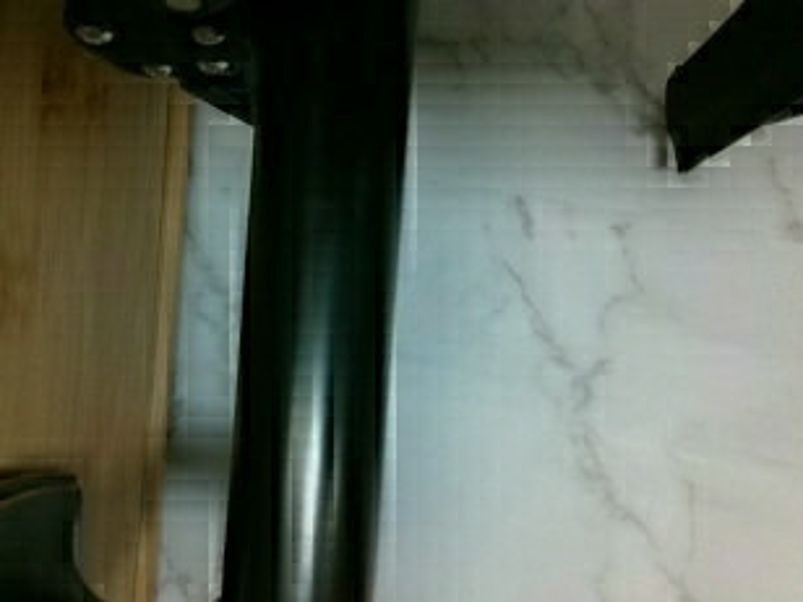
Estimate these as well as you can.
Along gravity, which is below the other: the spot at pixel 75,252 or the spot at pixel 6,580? spot at pixel 75,252
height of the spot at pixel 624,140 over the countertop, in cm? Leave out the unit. 0.0
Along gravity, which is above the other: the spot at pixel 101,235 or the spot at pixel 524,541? spot at pixel 101,235
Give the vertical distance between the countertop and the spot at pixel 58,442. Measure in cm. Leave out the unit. 6.2
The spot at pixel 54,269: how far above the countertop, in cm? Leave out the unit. 6.7
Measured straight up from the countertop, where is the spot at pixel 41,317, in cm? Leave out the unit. 7.0
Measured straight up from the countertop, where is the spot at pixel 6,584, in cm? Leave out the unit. 8.8
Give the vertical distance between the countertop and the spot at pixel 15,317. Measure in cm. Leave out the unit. 7.8
